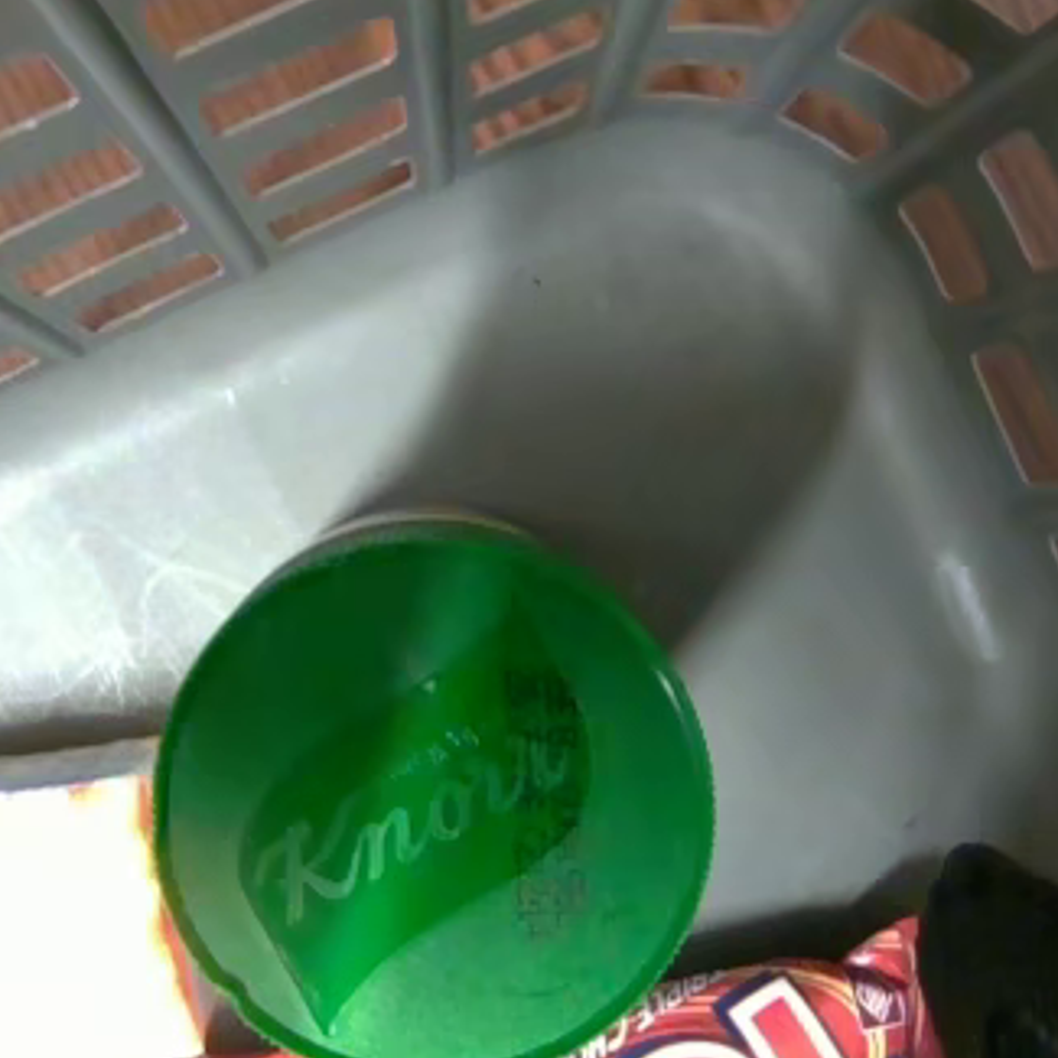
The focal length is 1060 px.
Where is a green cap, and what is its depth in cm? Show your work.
Position in the image: (431, 776)
Endpoints: (251, 600), (613, 1018)
Apparent size = sqrt((613 - 251)^2 + (1018 - 600)^2) = 553 px
Physical size: about 6.3 cm
Depth = focal length * physical size / apparent size = 1060 * 6.3 / 553 = 12.1 cm
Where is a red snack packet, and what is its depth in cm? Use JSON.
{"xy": [792, 1036], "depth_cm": 19.0}
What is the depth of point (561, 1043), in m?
0.121
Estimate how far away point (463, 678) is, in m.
0.119
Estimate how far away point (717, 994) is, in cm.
19.3
